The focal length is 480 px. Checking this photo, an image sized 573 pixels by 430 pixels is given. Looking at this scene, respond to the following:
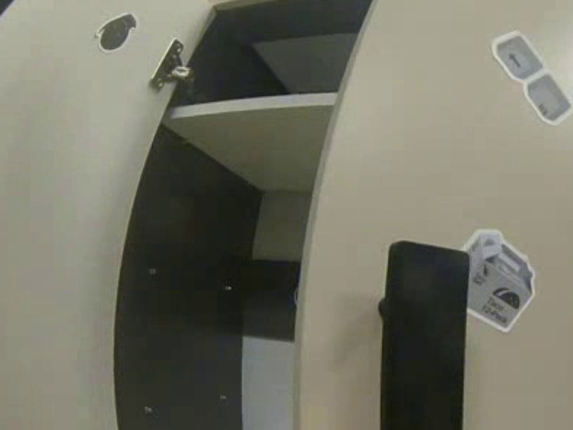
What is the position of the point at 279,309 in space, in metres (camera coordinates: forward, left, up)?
(0.658, 0.014, -0.147)

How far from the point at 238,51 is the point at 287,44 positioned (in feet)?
0.236

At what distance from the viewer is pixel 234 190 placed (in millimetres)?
671

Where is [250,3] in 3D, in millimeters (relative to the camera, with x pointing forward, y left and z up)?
(523, 81, 283)

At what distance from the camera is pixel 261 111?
471mm

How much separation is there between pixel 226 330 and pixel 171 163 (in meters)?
0.261

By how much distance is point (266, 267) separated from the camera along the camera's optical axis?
0.688 meters

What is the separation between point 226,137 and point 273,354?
13.13 inches

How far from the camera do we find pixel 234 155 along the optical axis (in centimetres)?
59.2

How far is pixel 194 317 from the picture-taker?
0.573 meters

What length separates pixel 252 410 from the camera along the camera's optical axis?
62.8cm

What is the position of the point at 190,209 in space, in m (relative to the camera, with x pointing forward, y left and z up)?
(0.578, 0.124, 0.012)

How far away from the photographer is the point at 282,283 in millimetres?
669

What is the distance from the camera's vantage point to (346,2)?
493mm

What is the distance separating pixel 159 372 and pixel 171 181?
0.763ft

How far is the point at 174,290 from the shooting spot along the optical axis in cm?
54.0

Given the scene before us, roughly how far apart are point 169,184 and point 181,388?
25.6cm

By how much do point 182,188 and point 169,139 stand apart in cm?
7.0
